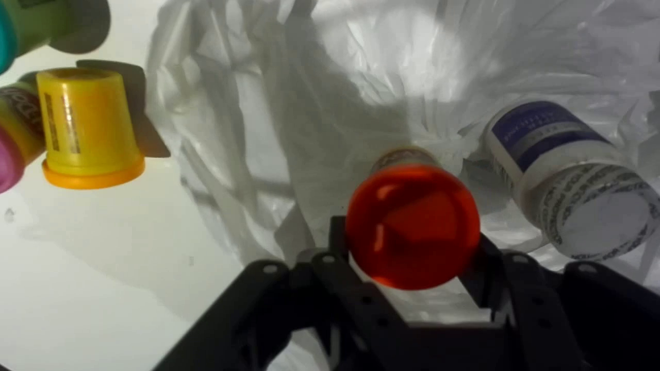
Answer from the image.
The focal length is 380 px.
- Ignore everything else; how wide is the red-lidded tub?
- 5.1 centimeters, roughly.
- Depth reading at the white bottle?
- About 15.2 centimeters.
- Calculate the distance from the red-lidded tub at pixel (412,226) to the white bottle at pixel (562,167).
- Looks like 6.7 centimeters.
